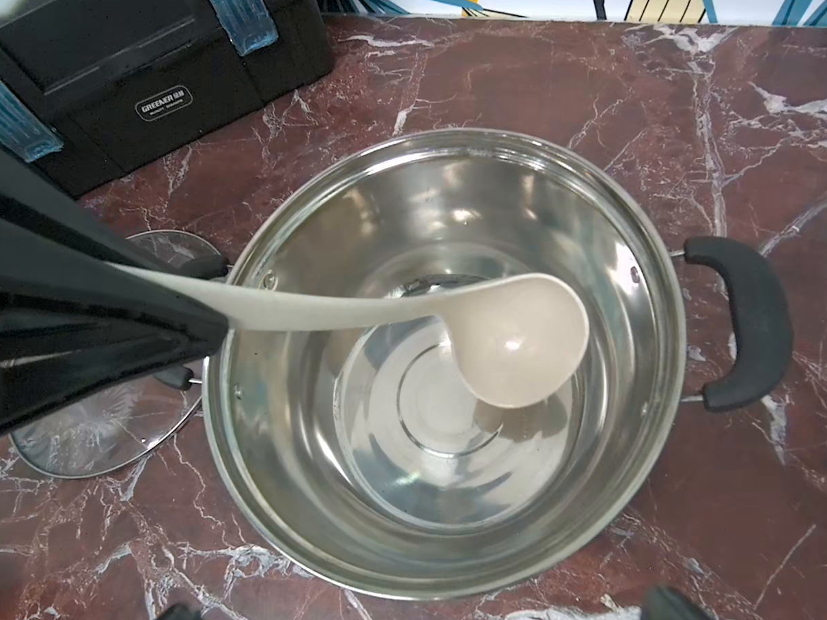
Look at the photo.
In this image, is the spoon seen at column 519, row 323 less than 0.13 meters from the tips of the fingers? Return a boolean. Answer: False
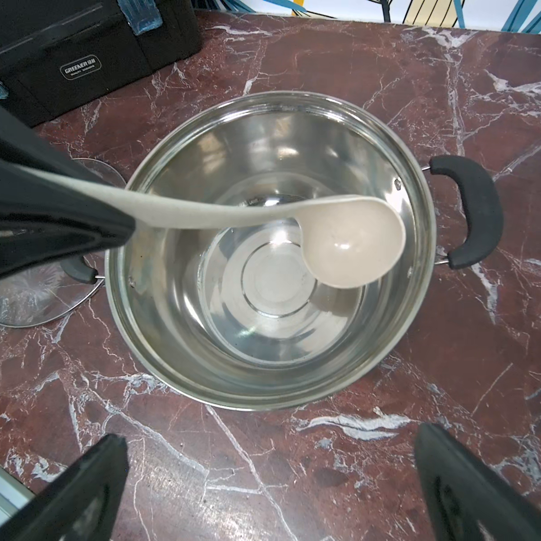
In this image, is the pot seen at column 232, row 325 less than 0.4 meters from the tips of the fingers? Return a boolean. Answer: True
